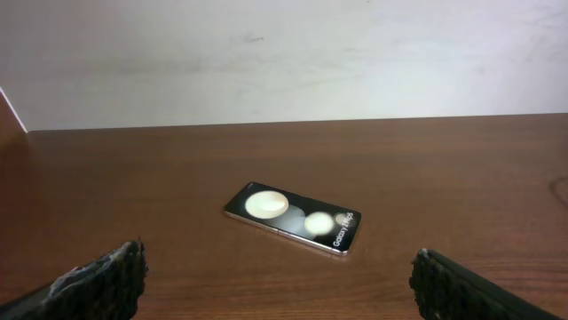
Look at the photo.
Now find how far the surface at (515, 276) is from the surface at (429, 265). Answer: Close to 0.274 meters.
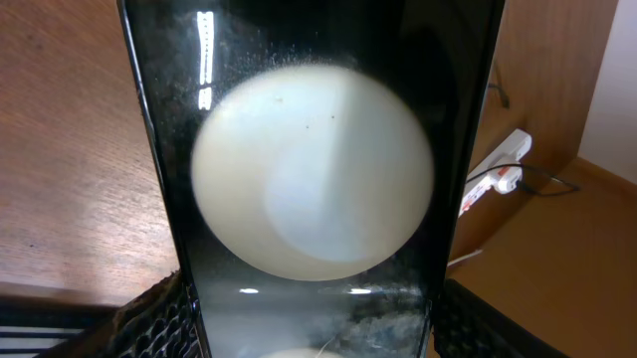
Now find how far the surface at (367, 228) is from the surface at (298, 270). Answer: Close to 0.023 meters.
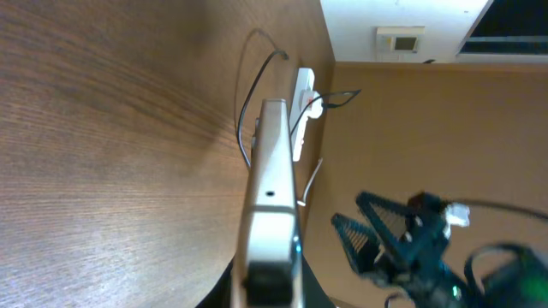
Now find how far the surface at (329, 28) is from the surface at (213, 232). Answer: Close to 0.680 meters.
